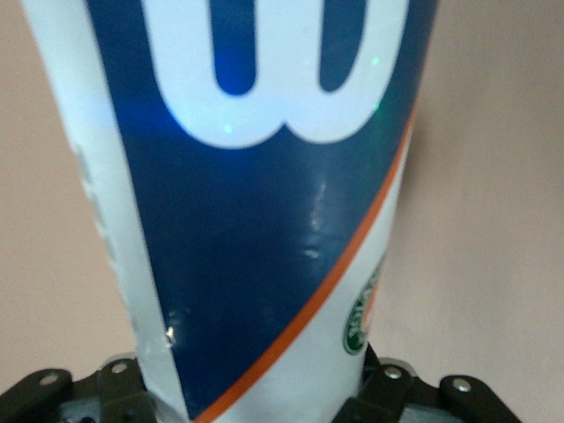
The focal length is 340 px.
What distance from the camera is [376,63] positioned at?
0.06 m

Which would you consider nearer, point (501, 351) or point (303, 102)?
point (303, 102)

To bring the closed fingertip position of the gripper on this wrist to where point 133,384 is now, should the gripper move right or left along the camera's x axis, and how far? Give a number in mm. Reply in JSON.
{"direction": "left", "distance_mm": 34}

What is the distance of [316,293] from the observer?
0.251ft

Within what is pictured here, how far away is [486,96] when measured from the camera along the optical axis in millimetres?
165

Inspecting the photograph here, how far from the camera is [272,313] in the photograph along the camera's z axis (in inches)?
2.98

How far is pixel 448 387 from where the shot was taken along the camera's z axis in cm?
10.2

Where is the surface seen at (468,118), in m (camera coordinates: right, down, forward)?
(0.092, -0.048, 0.170)

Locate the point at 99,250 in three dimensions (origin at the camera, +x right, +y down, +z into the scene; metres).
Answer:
(-0.133, 0.025, 0.244)

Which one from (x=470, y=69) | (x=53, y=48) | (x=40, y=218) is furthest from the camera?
(x=40, y=218)

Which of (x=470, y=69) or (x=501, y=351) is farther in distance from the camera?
(x=501, y=351)

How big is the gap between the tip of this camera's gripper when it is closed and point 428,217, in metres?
0.11

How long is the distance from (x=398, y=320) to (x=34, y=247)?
26.7cm

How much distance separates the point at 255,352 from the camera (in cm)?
7.9

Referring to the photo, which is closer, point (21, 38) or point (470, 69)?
point (470, 69)

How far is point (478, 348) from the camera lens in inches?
8.17

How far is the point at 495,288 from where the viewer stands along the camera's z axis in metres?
0.19

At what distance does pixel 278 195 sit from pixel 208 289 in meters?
0.03

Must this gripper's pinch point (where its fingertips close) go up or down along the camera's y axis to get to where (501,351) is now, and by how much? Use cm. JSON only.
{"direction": "down", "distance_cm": 2.0}

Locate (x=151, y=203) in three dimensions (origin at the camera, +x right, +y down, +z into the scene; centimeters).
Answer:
(-2.5, -0.2, 6.4)

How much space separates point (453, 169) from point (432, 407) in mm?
121

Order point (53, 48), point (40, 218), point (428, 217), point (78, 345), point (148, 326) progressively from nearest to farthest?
1. point (53, 48)
2. point (148, 326)
3. point (428, 217)
4. point (40, 218)
5. point (78, 345)

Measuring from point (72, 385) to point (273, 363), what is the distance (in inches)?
2.86

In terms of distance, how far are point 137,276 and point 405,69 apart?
67mm

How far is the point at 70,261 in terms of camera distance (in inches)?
9.95

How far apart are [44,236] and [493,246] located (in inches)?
11.81

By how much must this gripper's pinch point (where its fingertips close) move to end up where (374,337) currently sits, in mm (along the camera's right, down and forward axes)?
(68, 17, 55)
